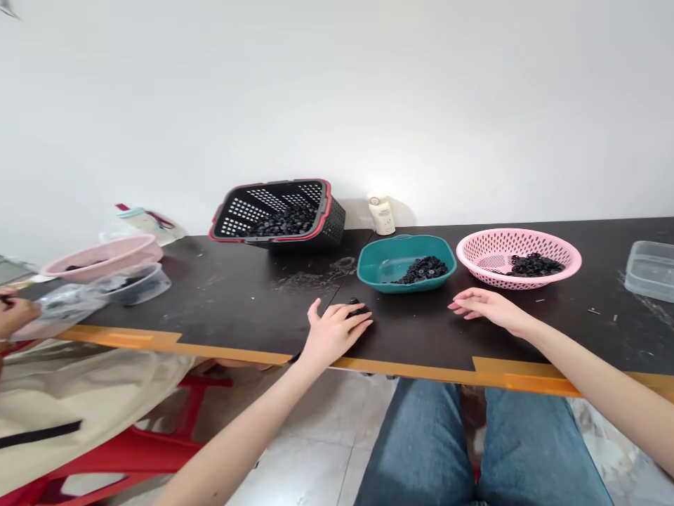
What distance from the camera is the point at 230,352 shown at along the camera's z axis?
1.654ft

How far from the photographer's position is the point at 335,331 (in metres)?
0.375

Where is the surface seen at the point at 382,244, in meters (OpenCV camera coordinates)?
(0.120, -0.029, 0.569)

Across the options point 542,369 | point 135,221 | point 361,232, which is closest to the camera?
point 542,369

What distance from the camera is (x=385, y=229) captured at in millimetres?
744

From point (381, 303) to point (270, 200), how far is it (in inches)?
23.81

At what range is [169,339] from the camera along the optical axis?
618mm

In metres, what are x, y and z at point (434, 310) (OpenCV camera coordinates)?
(0.200, 0.159, 0.424)

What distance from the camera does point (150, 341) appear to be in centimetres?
62.6

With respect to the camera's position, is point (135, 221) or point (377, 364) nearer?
point (377, 364)

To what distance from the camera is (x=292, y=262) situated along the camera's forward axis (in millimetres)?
764

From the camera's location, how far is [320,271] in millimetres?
670

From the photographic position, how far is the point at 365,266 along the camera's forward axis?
526 mm

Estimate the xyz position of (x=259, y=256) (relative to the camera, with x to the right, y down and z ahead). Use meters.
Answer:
(-0.255, 0.016, 0.881)

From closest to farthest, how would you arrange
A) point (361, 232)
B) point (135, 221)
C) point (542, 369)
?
point (542, 369) → point (361, 232) → point (135, 221)

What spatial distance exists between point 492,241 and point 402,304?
0.318 m

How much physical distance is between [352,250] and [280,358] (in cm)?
41.5

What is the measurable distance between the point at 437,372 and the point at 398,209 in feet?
2.038

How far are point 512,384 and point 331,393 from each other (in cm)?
96.0

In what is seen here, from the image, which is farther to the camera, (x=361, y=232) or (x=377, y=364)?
(x=361, y=232)

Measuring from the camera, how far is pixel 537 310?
0.334 m

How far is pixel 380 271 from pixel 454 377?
32.7 centimetres
